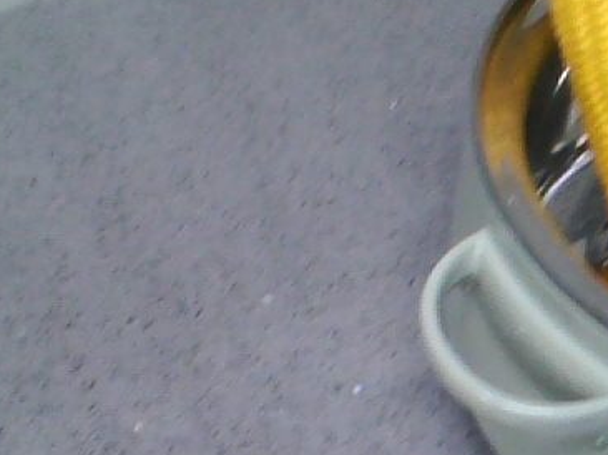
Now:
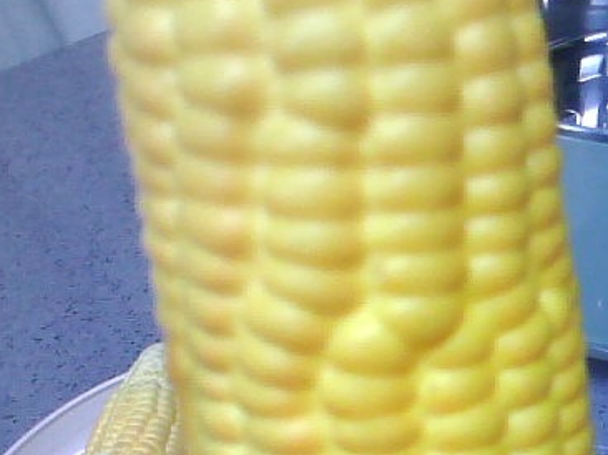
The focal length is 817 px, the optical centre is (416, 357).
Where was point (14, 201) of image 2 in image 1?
out of view
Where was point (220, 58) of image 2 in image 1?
out of view
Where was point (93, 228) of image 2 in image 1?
[53, 274]
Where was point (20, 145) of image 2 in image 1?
out of view
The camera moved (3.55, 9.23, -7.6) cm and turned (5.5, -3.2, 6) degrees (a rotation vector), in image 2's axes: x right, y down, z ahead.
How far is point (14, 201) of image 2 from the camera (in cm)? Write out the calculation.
In image 1: out of view, so can't triangulate
Estimated depth ≈ 50.9 cm
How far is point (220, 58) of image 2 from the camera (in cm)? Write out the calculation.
In image 1: out of view, so can't triangulate
Estimated depth ≈ 7.0 cm
